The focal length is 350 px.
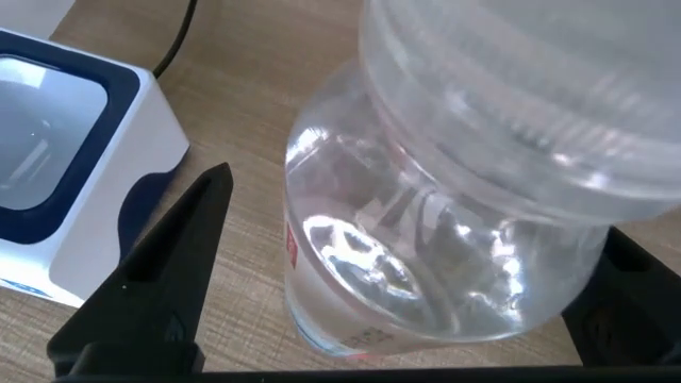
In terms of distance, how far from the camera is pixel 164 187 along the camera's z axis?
0.21 m

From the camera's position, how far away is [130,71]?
183mm

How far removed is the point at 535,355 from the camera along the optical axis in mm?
200

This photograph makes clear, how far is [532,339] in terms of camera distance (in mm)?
202

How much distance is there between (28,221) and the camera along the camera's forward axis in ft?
0.47

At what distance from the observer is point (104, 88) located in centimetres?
17.7

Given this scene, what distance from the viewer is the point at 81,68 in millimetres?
176

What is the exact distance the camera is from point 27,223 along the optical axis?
0.14 meters
